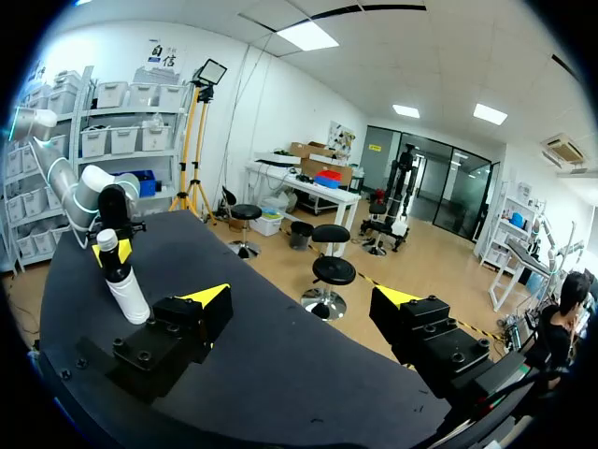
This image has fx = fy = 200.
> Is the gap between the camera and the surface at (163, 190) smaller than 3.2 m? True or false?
true
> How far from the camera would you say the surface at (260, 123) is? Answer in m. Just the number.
2.69
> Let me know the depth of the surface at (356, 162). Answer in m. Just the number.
5.63
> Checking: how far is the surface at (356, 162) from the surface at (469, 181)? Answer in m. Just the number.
3.47
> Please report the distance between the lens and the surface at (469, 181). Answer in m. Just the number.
3.82
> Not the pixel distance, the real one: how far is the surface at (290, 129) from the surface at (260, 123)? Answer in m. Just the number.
0.68
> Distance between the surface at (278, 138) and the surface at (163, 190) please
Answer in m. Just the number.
2.08
